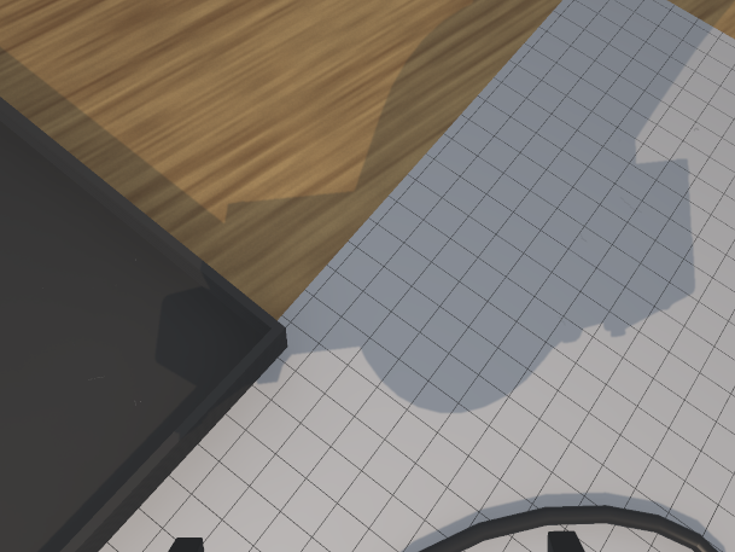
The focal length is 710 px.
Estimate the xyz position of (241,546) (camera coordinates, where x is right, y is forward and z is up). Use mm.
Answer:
(-39, 224, -84)

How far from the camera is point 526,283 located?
10.55 inches

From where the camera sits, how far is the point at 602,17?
1.075ft

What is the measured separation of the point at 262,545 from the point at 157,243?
108 mm

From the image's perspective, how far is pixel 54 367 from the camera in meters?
0.240

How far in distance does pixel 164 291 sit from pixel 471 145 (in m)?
0.134

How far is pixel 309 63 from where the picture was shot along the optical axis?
1.001 feet

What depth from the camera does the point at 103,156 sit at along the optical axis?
279 millimetres

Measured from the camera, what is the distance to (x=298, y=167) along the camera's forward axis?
0.283 m

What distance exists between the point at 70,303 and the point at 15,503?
6.6 cm

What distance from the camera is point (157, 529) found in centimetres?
22.4

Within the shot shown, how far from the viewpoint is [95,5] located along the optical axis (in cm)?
31.0

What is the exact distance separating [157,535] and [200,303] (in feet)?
0.252

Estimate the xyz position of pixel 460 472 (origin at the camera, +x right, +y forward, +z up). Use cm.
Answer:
(3.1, 23.7, -6.6)

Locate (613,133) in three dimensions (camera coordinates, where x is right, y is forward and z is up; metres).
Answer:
(0.105, 0.300, 0.061)

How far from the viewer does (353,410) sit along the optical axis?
244 mm
